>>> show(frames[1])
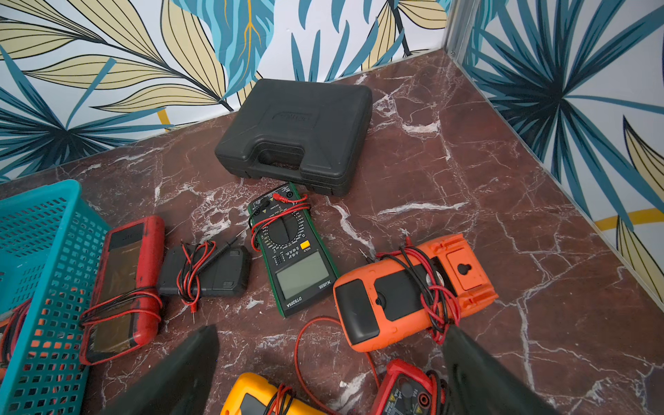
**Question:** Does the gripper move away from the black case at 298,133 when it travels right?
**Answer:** yes

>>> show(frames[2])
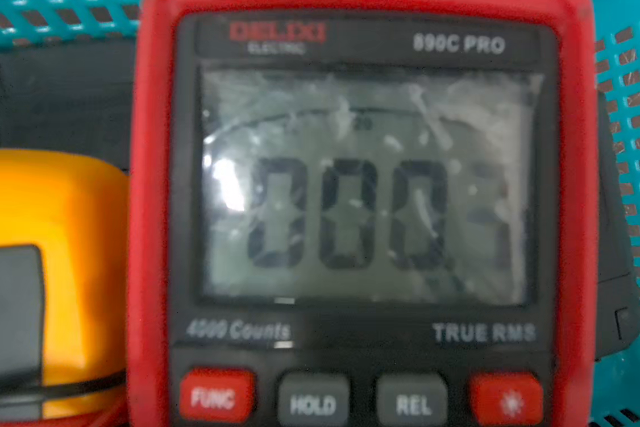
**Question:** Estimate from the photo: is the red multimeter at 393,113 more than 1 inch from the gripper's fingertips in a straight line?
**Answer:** yes

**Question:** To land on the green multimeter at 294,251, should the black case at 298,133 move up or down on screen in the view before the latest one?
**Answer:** down

